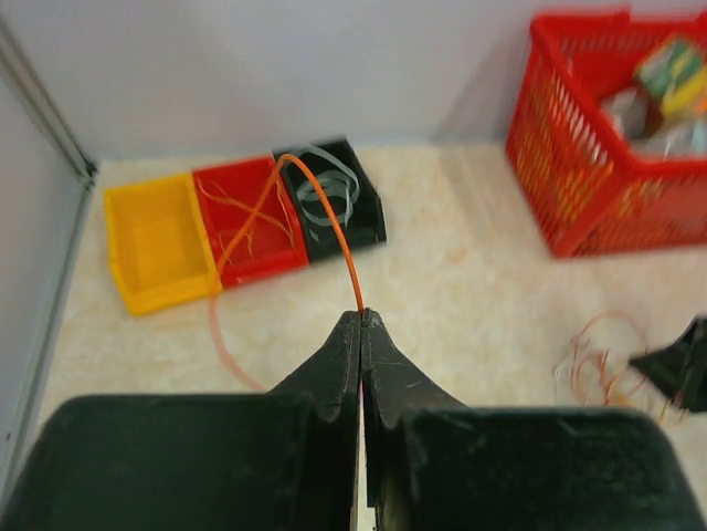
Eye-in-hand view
1. Camera-to-spot at x=658, y=405 range? Roughly is fine.
Approximately 56 centimetres.
2. Camera-to-spot at x=78, y=128 range? Roughly is fine.
Approximately 69 centimetres.
3. Camera-to-spot at x=98, y=341 range? Roughly is fine.
Approximately 56 centimetres.
4. Camera-to-spot at x=204, y=156 range? Roughly is fine.
Approximately 76 centimetres.
